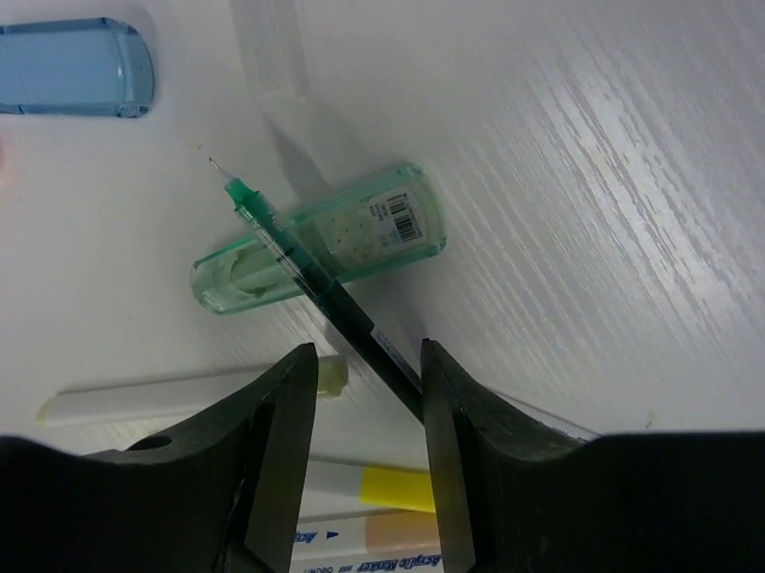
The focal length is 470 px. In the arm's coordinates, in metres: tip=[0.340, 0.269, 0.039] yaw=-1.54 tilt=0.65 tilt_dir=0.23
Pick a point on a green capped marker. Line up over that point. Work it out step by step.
Green capped marker: pixel (318, 282)
Where the gripper would land: (368, 350)
Gap right in the image ≈ -0.013 m
Gap up in the image ≈ 0.023 m
Image right, in the arm's axes = (cos(yaw), sin(yaw)) = (cos(-1.54), sin(-1.54)) = (0.031, -1.000)
Image up, in the arm's axes = (-sin(yaw), cos(yaw)) = (1.000, 0.031)
Move = gap right × image right + gap up × image up = -0.013 × (0.031, -1.000) + 0.023 × (1.000, 0.031) = (0.023, 0.014) m
New position = tip + move = (0.340, 0.269) + (0.023, 0.014) = (0.363, 0.283) m
Length of the move = √(0.023² + 0.014²) = 0.027 m
Lined up before the move (within 0.02 m)? 0.027 ≥ 0.02, so no
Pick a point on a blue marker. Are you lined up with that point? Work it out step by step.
Blue marker: pixel (72, 71)
Where the gripper would land: (368, 350)
Gap right in the image ≈ -0.086 m
Gap up in the image ≈ 0.086 m
Image right, in the arm's axes = (cos(yaw), sin(yaw)) = (cos(-1.54), sin(-1.54)) = (0.031, -1.000)
Image up, in the arm's axes = (-sin(yaw), cos(yaw)) = (1.000, 0.031)
Move = gap right × image right + gap up × image up = -0.086 × (0.031, -1.000) + 0.086 × (1.000, 0.031) = (0.083, 0.089) m
New position = tip + move = (0.340, 0.269) + (0.083, 0.089) = (0.423, 0.358) m
Length of the move = √(0.083² + 0.089²) = 0.122 m
Lined up (within 0.02 m)? 0.122 ≥ 0.02, so no
